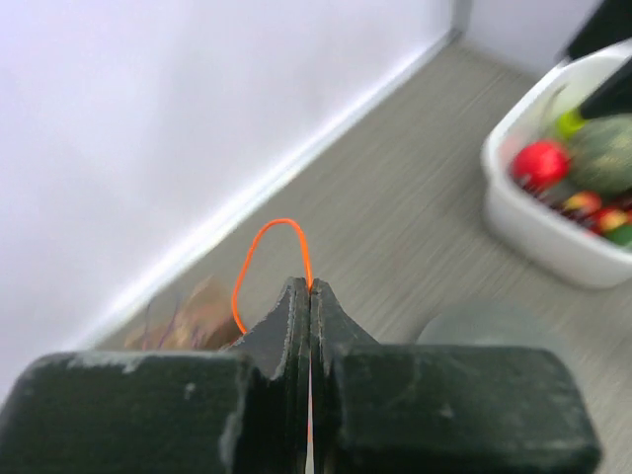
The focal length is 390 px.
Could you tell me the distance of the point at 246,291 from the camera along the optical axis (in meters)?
0.66

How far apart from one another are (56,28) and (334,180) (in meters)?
0.47

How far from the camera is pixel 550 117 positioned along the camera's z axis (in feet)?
2.12

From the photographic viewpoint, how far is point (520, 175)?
2.083 ft

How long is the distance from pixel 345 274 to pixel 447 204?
0.22 metres

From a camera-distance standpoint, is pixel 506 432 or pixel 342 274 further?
pixel 342 274

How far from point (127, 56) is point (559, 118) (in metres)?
0.67

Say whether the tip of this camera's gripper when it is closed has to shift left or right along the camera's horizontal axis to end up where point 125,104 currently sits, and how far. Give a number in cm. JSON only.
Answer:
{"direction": "left", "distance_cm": 23.6}

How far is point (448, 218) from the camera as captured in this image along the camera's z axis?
666mm

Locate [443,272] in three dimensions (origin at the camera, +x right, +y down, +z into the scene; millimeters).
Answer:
(204, 53, 622)

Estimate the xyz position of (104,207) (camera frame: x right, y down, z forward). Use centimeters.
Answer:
(-30.3, -4.4, 54.8)

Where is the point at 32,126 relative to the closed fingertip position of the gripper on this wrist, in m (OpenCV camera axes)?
(-0.310, -0.142, 0.273)

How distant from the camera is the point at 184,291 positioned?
2.209ft

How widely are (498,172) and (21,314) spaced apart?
2.312 ft

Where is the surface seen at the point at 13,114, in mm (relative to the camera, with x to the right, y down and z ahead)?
(-320, -132, 404)

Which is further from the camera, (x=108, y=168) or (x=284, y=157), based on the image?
(x=284, y=157)

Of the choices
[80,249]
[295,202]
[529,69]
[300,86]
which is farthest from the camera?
[529,69]

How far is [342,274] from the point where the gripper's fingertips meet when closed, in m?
0.50

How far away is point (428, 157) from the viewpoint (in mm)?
735

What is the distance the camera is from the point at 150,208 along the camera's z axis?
0.61m

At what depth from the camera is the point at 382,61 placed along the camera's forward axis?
0.80 metres

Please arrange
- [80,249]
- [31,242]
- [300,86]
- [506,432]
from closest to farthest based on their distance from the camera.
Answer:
[506,432], [31,242], [80,249], [300,86]

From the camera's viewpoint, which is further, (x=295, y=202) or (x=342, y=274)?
(x=295, y=202)

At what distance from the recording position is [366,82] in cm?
80.7

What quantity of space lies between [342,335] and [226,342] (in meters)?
0.52

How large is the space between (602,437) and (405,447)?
2.049 feet

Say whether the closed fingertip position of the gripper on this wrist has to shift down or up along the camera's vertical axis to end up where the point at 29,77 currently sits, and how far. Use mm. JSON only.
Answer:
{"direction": "up", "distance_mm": 185}
